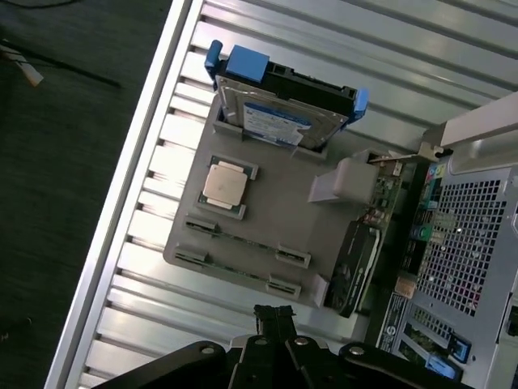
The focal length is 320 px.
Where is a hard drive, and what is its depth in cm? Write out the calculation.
Location: (281, 107)
Endpoints: (214, 80), (345, 126)
Size in pixels = sqrt((345 - 214)^2 + (126 - 80)^2) = 139 px
Physical size ≈ 10.5 cm
Distance from the camera = focal length * physical size / size in pixels = 320 * 10.5 / 139 = 24.2 cm
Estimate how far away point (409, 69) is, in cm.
39.1
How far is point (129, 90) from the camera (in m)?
1.219
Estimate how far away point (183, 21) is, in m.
0.387
